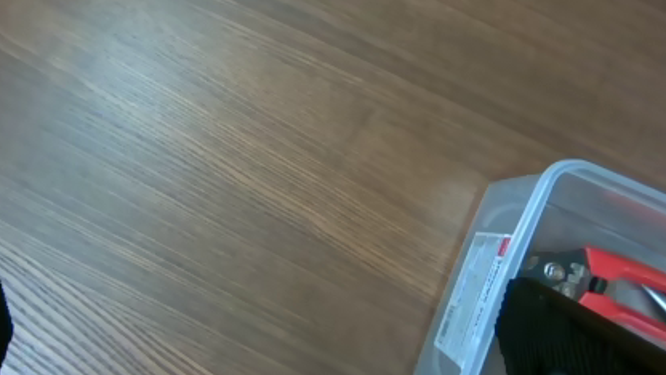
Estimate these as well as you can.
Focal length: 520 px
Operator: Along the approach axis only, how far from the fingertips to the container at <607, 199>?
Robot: Approx. 18 centimeters.
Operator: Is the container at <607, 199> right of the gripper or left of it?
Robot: Right, as far as I can tell.
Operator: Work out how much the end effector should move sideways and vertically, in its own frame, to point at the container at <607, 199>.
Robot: It's 20 centimeters right and 10 centimeters down.
